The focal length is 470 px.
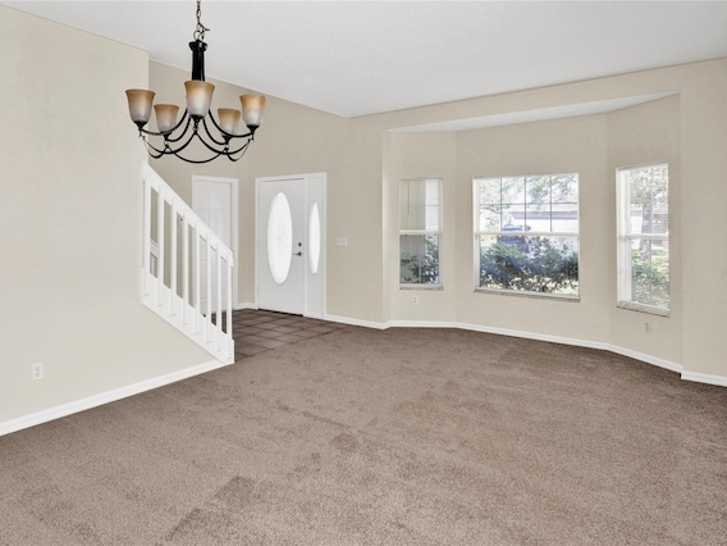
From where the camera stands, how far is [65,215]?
3.14 m

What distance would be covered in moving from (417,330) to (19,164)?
4.28m

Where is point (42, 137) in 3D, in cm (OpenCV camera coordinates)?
(-205, -86, 301)

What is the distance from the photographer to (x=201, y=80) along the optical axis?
2455 millimetres

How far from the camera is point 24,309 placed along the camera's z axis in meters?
2.95

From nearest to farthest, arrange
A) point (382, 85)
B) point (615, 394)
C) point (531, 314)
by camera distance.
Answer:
point (615, 394) < point (382, 85) < point (531, 314)

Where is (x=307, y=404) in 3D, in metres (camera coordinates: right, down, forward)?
(-0.40, 0.94, 3.38)

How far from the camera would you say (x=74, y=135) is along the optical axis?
125 inches

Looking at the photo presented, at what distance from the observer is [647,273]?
4604mm

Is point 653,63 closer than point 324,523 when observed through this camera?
No

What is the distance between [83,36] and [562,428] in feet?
13.4

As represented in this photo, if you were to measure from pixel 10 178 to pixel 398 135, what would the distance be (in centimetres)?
413

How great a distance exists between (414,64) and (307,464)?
3.16m

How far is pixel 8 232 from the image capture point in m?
2.86

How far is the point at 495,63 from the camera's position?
12.8 ft

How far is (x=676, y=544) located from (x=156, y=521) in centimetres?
212

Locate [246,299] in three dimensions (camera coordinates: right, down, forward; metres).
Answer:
(-1.79, 0.40, 7.24)

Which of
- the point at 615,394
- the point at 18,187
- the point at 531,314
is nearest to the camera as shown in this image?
the point at 18,187

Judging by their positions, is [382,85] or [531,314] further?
[531,314]

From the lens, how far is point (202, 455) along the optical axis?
102 inches

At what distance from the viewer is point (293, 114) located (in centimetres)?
651

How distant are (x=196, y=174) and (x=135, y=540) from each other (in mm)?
5270

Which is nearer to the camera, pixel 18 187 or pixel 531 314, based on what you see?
pixel 18 187
